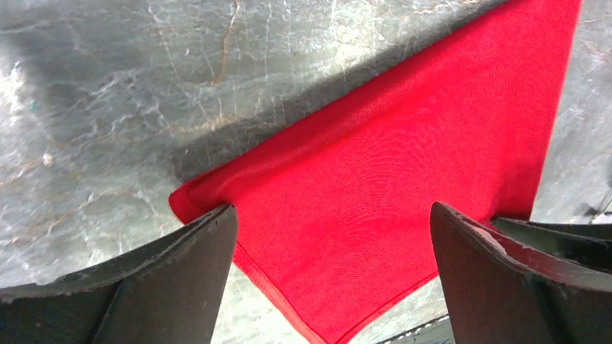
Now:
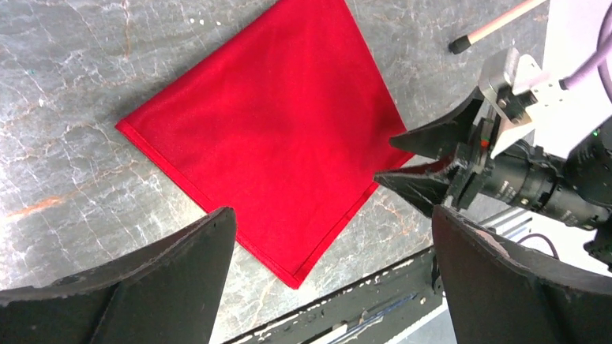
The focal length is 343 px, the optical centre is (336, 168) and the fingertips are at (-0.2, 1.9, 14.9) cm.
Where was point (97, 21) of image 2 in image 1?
[177, 17]
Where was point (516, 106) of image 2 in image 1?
out of view
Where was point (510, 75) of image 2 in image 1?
out of view
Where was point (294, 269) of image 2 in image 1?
[334, 340]
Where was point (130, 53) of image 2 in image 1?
[223, 79]
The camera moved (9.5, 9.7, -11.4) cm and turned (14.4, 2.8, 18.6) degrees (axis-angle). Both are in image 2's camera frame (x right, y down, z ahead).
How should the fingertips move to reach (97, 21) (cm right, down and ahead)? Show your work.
Same point in image 1: (177, 17)
Lens distortion: small
With the camera's turn undone = (177, 17) rotated by (-14.4, -2.8, -18.6) degrees = (140, 165)
Disparity in y = 165 - 21 = 144 px
Pixels from centre = 165 - 168 = -3 px
Depth = (focal length * move down - pixels from centre * move ahead) / disparity = (343 * 9.7 - (-3) * (-11.4)) / 144 = (3327.1 - 34.2) / 144 = 3292.9 / 144 = 22.9 cm
Right of the camera ~ -16.2 cm
Down from the camera ~ -10.0 cm
From the fingertips = (right, down, depth) - fingertips = (-16.2, -10.0, 22.9) - (-0.2, 1.9, 14.9) = (-16.0, -11.9, 8.0) cm
If I closed now, would that point be between the fingertips? no
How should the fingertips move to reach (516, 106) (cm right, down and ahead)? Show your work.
Same point in image 1: out of view, so can't triangulate
Estimated depth ~ 24.8 cm
Right of the camera ~ 13.2 cm
Down from the camera ~ -4.5 cm
From the fingertips = (right, down, depth) - fingertips = (13.2, -4.5, 24.8) - (-0.2, 1.9, 14.9) = (13.4, -6.4, 9.9) cm
If I closed now, would that point be between the fingertips? no
